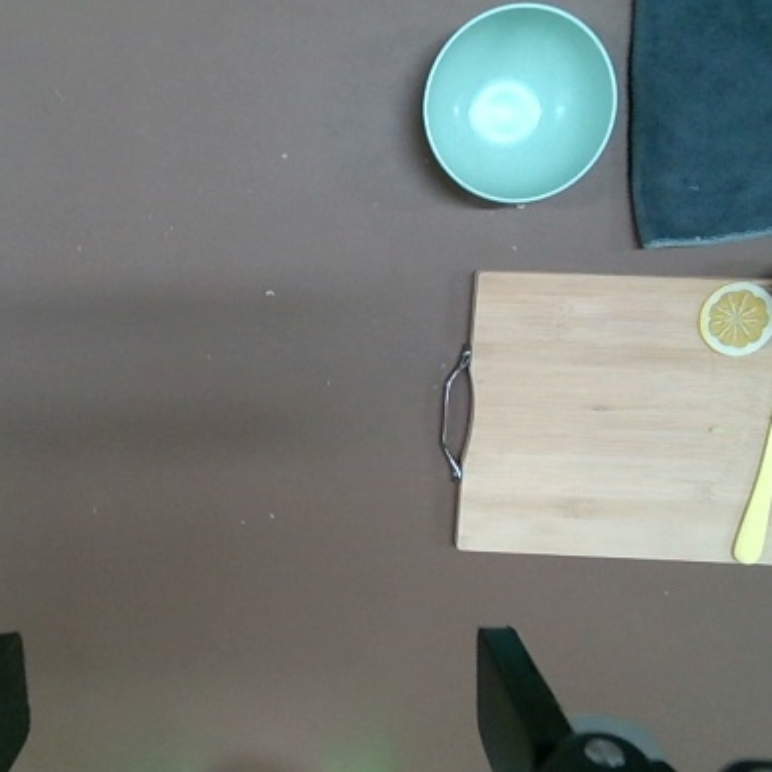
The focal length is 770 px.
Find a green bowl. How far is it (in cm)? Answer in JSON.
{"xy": [522, 82], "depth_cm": 56.8}
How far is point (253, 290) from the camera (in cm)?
62.4
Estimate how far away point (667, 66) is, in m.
0.57
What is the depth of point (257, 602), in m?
0.68
